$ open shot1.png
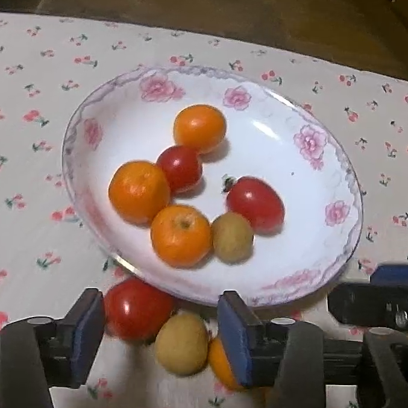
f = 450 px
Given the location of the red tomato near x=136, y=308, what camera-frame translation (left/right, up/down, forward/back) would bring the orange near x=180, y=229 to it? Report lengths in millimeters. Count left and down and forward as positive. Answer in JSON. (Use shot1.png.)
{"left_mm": 21, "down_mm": 35, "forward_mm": -27}
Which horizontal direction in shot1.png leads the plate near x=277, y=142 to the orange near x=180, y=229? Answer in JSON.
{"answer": "left"}
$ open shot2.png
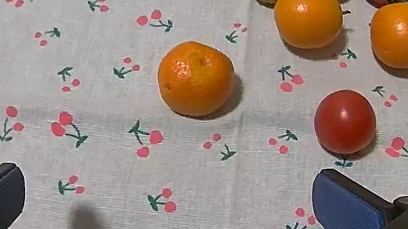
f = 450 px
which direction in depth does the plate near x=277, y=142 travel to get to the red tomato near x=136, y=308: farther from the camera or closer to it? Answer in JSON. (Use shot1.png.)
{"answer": "closer"}
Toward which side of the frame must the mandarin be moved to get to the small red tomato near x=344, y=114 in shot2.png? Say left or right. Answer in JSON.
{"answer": "right"}
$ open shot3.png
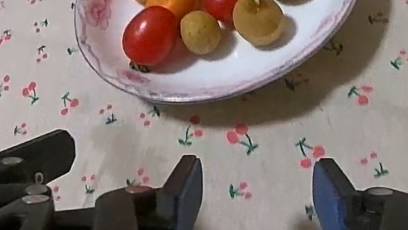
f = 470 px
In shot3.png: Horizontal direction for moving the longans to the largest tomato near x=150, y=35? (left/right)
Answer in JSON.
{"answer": "left"}
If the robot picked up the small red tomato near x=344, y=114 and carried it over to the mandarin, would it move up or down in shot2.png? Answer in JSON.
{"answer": "up"}
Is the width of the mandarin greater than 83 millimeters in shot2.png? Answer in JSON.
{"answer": false}
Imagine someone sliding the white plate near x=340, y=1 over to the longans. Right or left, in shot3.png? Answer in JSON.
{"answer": "left"}
